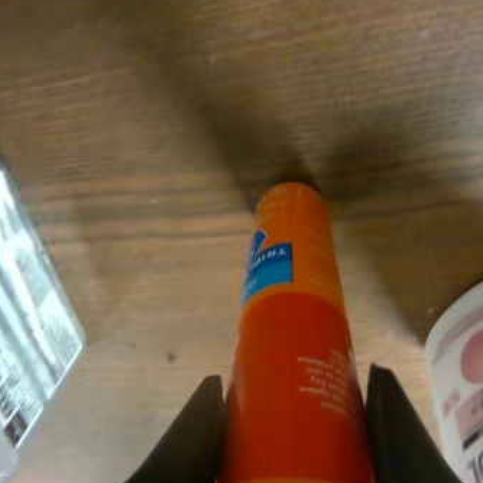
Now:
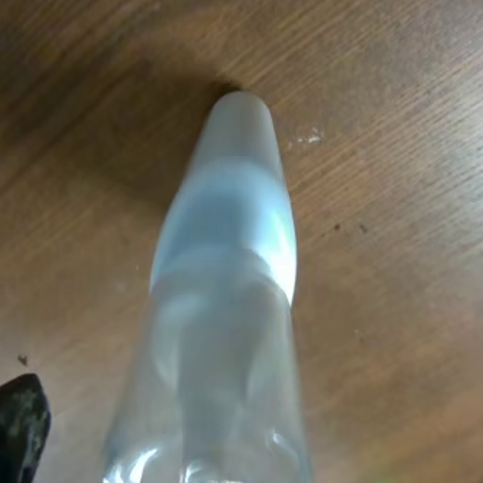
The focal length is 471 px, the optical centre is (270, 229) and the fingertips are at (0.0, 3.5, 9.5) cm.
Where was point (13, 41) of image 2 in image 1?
[388, 125]
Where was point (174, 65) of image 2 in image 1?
out of view
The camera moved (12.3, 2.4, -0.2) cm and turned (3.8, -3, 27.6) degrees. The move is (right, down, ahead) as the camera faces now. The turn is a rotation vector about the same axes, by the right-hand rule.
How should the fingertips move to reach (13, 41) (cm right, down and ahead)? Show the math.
In image 1: (388, 125)
Lens distortion: small
With the camera's turn undone = (388, 125) rotated by (-3.8, 3, -27.6) degrees = (357, 107)
Shift in x = 357 - 13 = 344 px
Pixels from centre = 357 - 270 = 87 px
Depth = (focal length * move right - pixels from centre * move ahead) / shift = (471 * 12.3 - 87 * (-0.2)) / 344 = (5793.3 - (-17.4)) / 344 = 5810.7 / 344 = 16.9 cm
Right of the camera = (x - centre x) * depth / focal length = (13 - 270) * 16.9 / 471 = -9.2 cm
Down from the camera = (y - centre y) * depth / focal length = (41 - 229) * 16.9 / 471 = -6.7 cm
Offset = (right, down, depth) - fingertips = (-9.2, -6.7, 16.9) - (0.0, 3.5, 9.5) = (-9.2, -10.2, 7.4) cm
Would closing now pinch that exact spot? no
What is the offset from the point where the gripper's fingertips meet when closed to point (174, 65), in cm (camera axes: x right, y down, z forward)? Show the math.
In image 1: out of view, so can't triangulate
Depth ~ 17.3 cm
Right of the camera = (x - centre x) * depth / focal length = (174 - 270) * 17.3 / 471 = -3.5 cm
Down from the camera = (y - centre y) * depth / focal length = (65 - 229) * 17.3 / 471 = -6.0 cm
Offset = (right, down, depth) - fingertips = (-3.5, -6.0, 17.3) - (0.0, 3.5, 9.5) = (-3.5, -9.5, 7.8) cm
Would closing now pinch that exact spot? no
